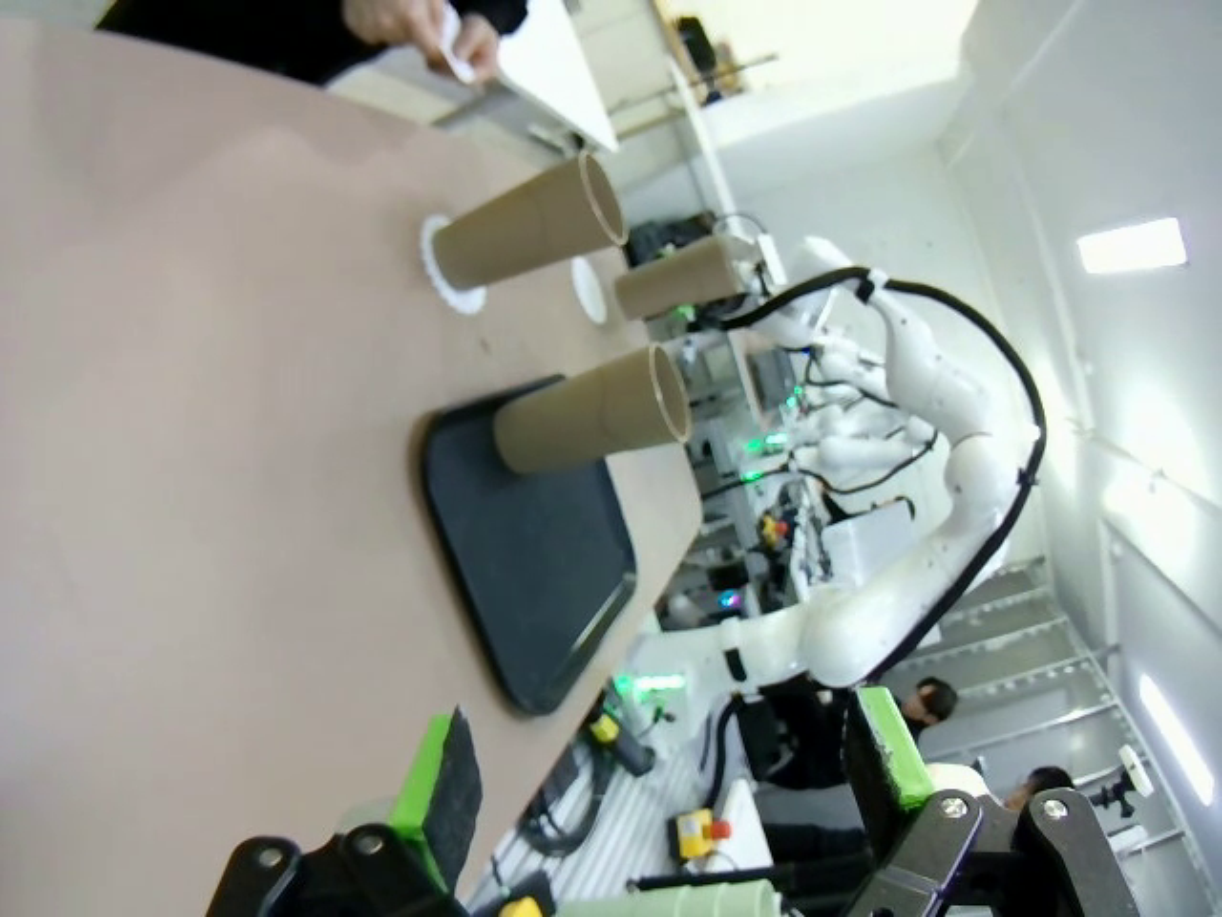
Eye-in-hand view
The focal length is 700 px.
What's the length of the vector from the cup at pixel 625,405 to the black tray at pixel 537,545? Reply in plain English. Around 165 millimeters.
Checking: how far is the cup at pixel 625,405 from my camera right now? Reply in plain English. Estimated at 556 millimeters.
What would the cup at pixel 625,405 measure tip to tip? Reply in plain English. It's about 172 millimeters long.
